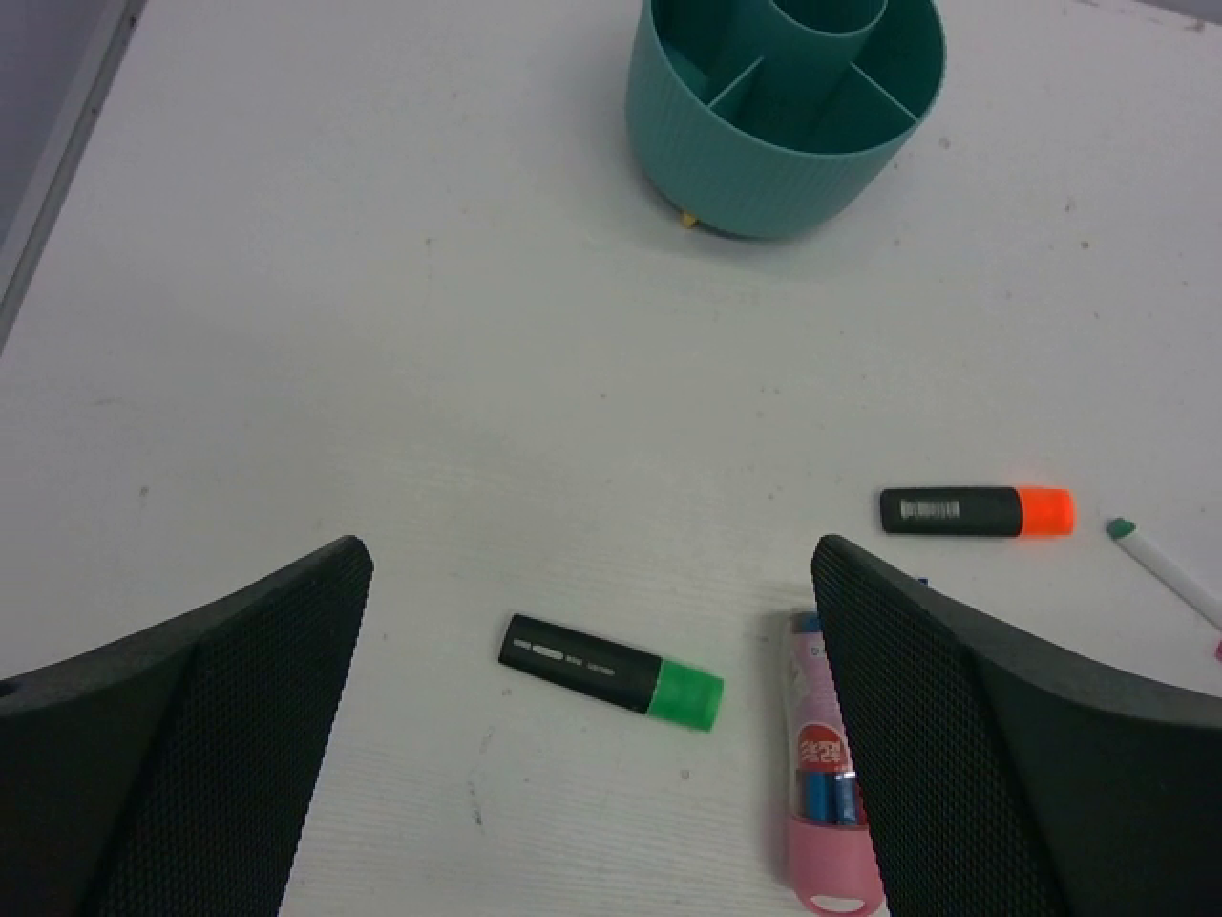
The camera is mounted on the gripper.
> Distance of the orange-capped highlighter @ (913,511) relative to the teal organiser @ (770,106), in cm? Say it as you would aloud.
Twenty-one centimetres.
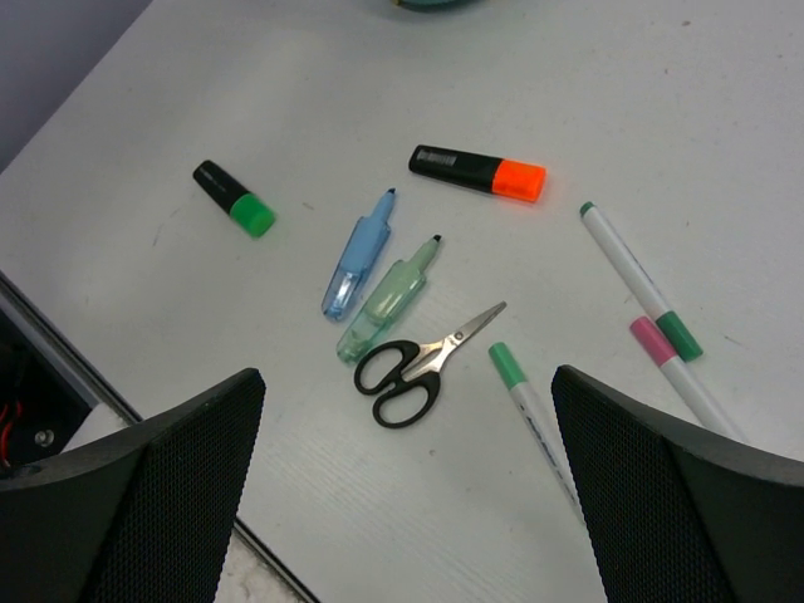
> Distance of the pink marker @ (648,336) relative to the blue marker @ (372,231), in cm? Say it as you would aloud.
Twenty centimetres.
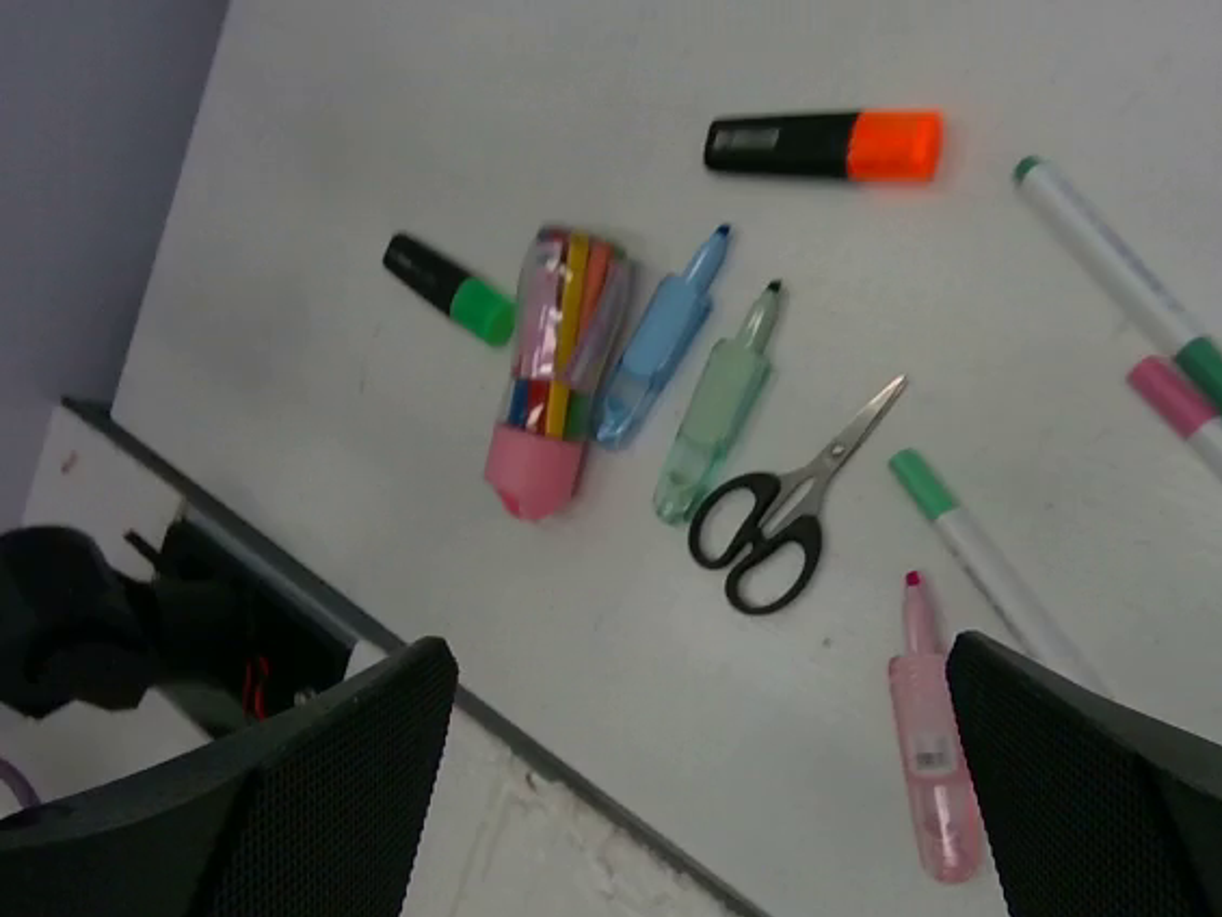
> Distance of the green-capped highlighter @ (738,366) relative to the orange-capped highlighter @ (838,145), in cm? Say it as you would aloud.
Ten centimetres.
